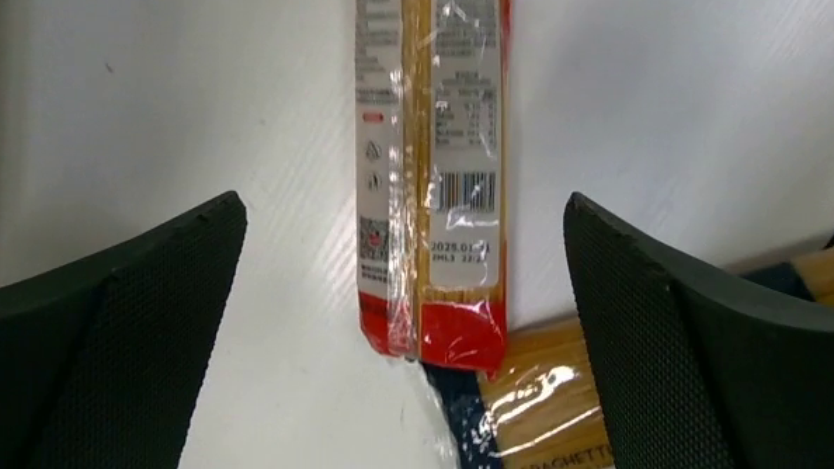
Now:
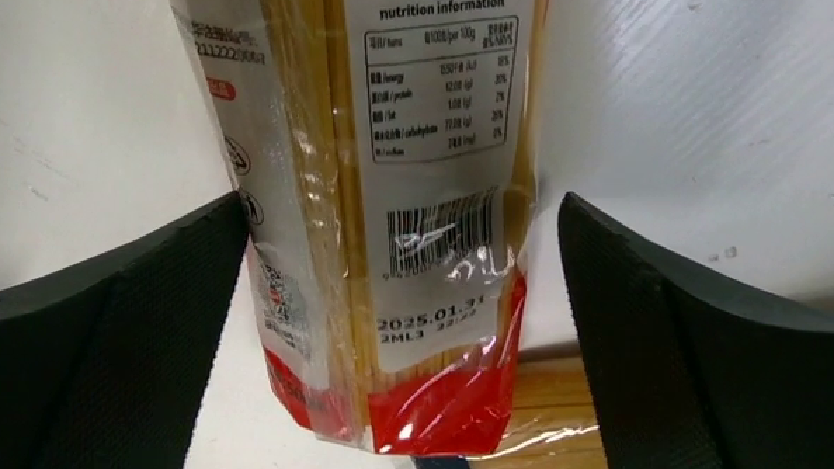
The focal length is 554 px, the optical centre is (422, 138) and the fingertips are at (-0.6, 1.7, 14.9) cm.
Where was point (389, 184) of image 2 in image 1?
[442, 157]
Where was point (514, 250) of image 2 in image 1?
[504, 214]
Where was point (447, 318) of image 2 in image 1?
[467, 252]
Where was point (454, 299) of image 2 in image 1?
[471, 238]
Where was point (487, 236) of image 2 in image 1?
[490, 199]
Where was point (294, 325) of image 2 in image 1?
[384, 258]
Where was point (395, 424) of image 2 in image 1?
[436, 332]
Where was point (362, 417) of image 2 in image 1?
[418, 323]
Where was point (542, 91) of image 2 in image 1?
[508, 126]
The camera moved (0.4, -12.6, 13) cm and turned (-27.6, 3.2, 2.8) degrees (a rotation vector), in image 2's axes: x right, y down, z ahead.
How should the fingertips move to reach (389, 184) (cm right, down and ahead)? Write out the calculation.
In image 1: (442, 157)
Lens distortion: small
With the camera's turn undone = (442, 157) rotated by (27.6, -3.2, -2.8) degrees = (405, -128)
Disparity in y = -128 - 184 = -312 px
Pixels from centre = -128 - 138 = -266 px
Depth = (focal length × move down - pixels from centre × move ahead) / disparity = (554 × (-12.6) - (-266) × 13) / (-312) = (-6980.4 - (-3458)) / (-312) = -3522.4 / (-312) = 11.3 cm
Right of the camera = (x - centre x) × depth / focal length = (389 - 422) × 11.3 / 554 = -0.7 cm
Down from the camera = (y - centre y) × depth / focal length = (184 - 138) × 11.3 / 554 = 0.9 cm
Offset = (right, down, depth) - fingertips = (-0.7, 0.9, 11.3) - (-0.6, 1.7, 14.9) = (-0.1, -0.8, -3.6) cm
Between the fingers? no
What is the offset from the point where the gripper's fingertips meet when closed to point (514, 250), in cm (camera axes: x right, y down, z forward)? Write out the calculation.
In image 1: (504, 214)
Lens distortion: small
With the camera's turn undone = (504, 214) rotated by (27.6, -3.2, -2.8) degrees = (473, -65)
Disparity in y = -65 - 250 = -315 px
Pixels from centre = -65 - 138 = -203 px
Depth = (focal length × move down - pixels from centre × move ahead) / disparity = (554 × (-12.6) - (-203) × 13) / (-315) = (-6980.4 - (-2639)) / (-315) = -4341.4 / (-315) = 13.8 cm
Right of the camera = (x - centre x) × depth / focal length = (514 - 422) × 13.8 / 554 = 2.3 cm
Down from the camera = (y - centre y) × depth / focal length = (250 - 138) × 13.8 / 554 = 2.8 cm
Offset = (right, down, depth) - fingertips = (2.3, 2.8, 13.8) - (-0.6, 1.7, 14.9) = (2.9, 1.1, -1.1) cm
Between the fingers? maybe
